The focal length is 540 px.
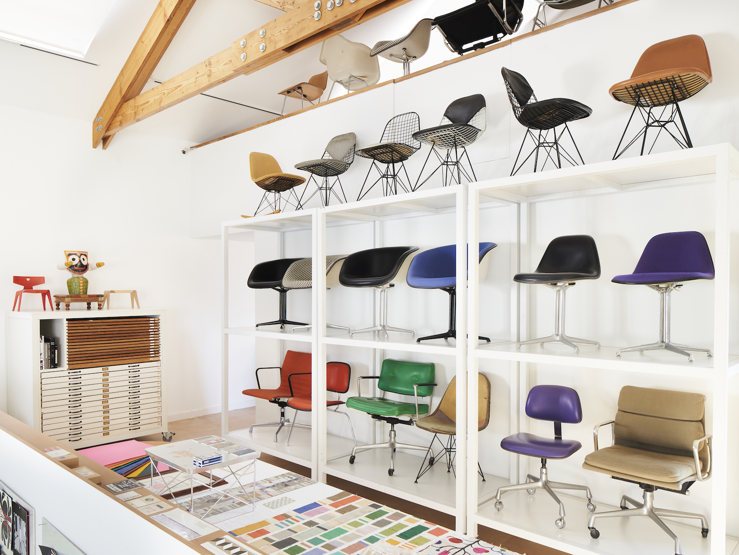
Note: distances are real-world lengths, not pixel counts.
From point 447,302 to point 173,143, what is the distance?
13.8 ft

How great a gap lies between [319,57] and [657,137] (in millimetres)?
4094

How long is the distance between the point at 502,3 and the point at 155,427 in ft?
16.5

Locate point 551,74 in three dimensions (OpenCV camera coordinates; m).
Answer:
(1.19, -1.33, 3.57)

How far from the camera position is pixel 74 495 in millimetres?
1654

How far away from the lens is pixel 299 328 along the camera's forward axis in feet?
16.7

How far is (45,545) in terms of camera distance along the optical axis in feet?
6.21

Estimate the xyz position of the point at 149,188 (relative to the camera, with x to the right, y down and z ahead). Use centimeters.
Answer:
(-259, -104, 636)

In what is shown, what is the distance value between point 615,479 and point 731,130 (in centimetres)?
209

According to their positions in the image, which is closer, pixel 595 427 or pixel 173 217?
pixel 595 427

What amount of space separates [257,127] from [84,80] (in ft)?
5.73

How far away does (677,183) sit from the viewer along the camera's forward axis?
10.2 ft

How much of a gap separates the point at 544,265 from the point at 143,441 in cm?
446

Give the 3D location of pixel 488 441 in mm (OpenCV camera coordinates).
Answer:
(852, 1170, 3875)

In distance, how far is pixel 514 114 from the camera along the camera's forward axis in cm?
352

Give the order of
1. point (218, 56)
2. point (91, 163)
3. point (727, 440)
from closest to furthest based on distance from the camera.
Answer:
1. point (727, 440)
2. point (218, 56)
3. point (91, 163)

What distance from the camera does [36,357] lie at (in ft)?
15.8

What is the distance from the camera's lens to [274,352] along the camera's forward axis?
5720 millimetres

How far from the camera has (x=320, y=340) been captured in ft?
13.5

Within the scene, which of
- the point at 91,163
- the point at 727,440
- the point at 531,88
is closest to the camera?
the point at 727,440

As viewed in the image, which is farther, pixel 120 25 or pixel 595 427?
pixel 120 25

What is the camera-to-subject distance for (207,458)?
89.1 inches
